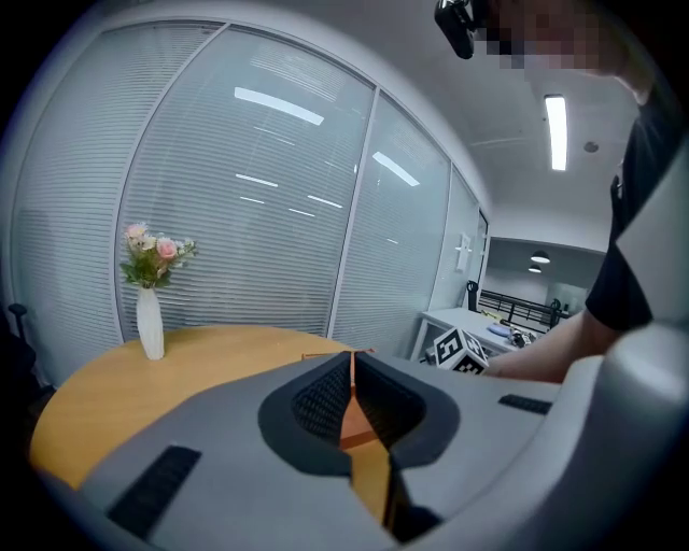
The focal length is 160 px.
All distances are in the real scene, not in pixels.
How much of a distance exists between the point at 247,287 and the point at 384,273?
835 millimetres

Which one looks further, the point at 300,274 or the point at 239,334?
the point at 300,274

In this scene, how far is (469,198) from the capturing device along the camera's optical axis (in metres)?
1.789

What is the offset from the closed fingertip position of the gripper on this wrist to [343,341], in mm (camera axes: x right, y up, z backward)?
(-26, -384, -900)

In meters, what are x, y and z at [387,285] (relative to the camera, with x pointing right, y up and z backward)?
(0.286, -0.080, -1.132)

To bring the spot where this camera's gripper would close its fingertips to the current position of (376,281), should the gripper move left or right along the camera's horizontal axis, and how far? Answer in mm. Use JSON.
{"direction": "right", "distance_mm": 188}

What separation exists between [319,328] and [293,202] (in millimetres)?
684

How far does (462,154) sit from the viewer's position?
1558mm

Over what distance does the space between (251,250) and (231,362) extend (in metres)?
0.450

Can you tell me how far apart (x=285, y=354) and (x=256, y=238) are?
49.2 cm

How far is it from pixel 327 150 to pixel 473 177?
2343mm

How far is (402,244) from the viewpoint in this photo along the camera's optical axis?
114.2 centimetres

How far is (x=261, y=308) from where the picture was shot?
70.9 cm

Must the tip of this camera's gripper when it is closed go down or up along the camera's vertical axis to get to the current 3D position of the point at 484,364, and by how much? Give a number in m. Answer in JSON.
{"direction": "down", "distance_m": 0.088}

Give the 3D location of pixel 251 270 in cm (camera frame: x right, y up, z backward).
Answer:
(-42.1, 1.7, -65.9)

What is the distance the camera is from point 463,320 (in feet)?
4.474

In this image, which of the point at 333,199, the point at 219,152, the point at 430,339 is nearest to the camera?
the point at 219,152

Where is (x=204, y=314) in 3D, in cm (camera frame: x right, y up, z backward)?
(-62.8, -17.8, -57.1)

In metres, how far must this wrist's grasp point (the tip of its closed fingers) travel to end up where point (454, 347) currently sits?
0.212

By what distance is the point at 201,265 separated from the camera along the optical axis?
0.541 m

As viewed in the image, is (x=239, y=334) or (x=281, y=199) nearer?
(x=239, y=334)

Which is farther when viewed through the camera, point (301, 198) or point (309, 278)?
point (309, 278)

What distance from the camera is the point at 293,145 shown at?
0.633 m

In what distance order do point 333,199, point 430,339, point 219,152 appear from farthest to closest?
point 430,339, point 333,199, point 219,152

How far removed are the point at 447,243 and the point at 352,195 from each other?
4.062ft

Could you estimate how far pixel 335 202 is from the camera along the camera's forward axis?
81.1 cm

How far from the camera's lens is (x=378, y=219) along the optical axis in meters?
0.979
